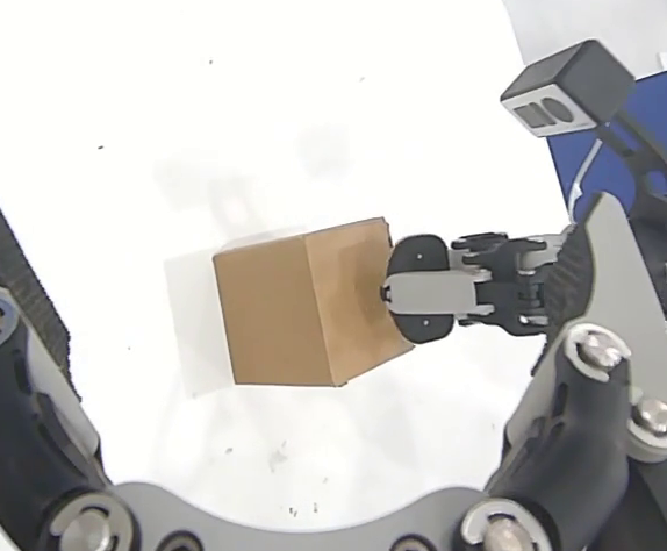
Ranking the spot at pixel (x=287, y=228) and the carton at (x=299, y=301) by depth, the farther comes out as the spot at pixel (x=287, y=228).
